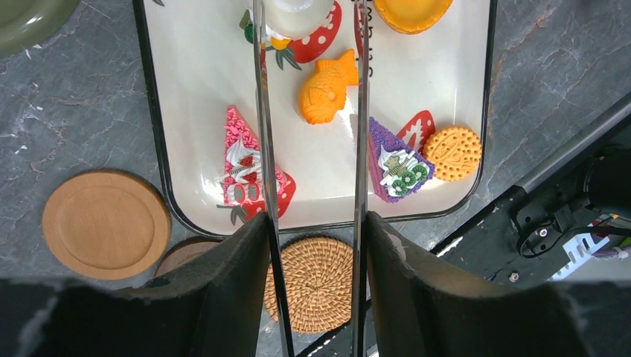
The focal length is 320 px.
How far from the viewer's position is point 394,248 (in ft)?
0.323

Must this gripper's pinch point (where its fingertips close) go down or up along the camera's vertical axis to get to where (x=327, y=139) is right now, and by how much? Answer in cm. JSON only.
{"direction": "up", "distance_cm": 5.2}

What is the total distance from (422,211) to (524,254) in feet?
0.442

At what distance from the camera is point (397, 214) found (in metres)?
0.279

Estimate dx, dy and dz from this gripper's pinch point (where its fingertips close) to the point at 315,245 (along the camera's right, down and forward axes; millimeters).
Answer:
(-3, 40, 134)

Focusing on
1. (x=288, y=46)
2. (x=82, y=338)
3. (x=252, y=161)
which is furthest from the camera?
(x=288, y=46)

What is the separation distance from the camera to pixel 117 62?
22.8 centimetres

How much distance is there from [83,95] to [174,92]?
0.064m

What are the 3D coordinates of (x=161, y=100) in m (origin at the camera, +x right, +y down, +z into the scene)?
(-0.114, -0.057, 0.229)

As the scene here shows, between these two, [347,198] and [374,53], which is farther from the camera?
[347,198]

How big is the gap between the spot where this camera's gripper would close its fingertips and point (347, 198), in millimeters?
134

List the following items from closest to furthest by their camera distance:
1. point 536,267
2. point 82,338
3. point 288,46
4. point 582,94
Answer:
point 82,338, point 288,46, point 582,94, point 536,267

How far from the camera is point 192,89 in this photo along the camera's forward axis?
0.238 metres

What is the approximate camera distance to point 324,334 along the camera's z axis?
0.316m

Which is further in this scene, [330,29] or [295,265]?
[295,265]

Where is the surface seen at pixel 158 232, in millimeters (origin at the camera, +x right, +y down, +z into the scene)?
(-130, 42, 255)

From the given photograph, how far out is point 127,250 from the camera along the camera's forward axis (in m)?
0.255

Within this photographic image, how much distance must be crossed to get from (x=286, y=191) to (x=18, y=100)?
199mm

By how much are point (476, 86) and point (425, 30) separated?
0.072m

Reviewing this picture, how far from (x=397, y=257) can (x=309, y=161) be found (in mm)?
183

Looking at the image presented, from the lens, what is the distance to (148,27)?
0.217 metres

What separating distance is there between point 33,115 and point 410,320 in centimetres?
28.3

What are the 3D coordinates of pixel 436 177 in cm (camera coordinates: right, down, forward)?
(10.5, -0.2, 29.0)

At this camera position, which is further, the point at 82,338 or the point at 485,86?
the point at 485,86

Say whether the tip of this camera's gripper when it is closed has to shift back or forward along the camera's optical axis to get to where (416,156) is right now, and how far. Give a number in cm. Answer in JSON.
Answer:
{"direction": "forward", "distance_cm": 9.9}

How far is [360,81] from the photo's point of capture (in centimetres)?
24.6

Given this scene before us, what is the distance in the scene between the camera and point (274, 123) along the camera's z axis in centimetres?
25.5
